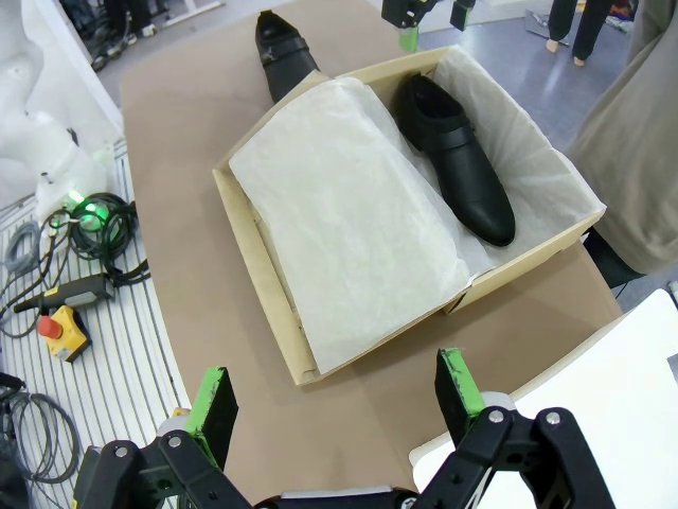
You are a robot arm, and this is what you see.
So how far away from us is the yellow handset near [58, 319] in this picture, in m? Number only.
0.581

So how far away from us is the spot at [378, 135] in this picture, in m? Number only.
0.439

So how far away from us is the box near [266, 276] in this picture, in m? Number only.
0.484

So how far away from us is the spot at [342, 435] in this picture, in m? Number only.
0.427

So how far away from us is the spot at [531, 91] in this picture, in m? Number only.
1.848

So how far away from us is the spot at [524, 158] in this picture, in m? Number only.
0.473

